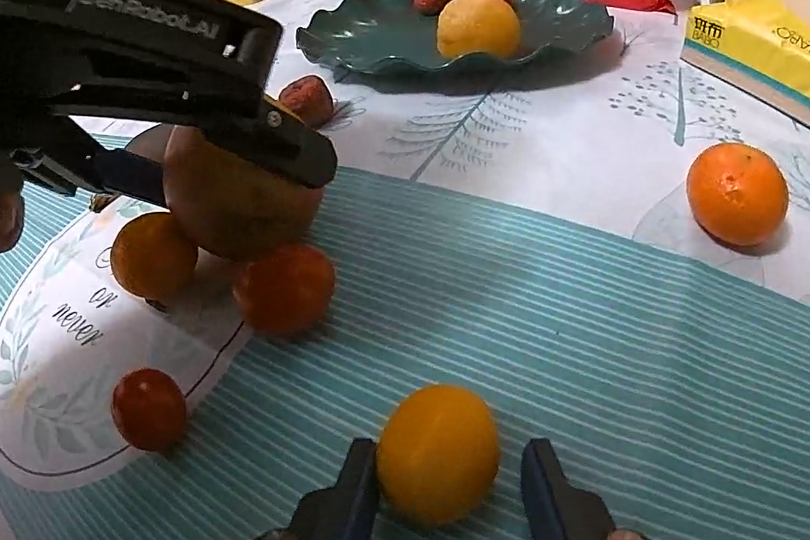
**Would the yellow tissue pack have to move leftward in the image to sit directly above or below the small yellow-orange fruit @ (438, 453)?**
yes

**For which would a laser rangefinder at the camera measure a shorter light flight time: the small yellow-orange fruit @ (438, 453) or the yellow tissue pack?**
the small yellow-orange fruit

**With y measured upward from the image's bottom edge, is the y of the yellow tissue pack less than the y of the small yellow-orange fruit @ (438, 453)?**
no

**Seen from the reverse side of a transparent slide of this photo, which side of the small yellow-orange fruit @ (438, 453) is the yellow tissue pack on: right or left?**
left

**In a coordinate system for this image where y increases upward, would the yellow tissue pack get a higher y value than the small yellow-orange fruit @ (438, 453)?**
yes

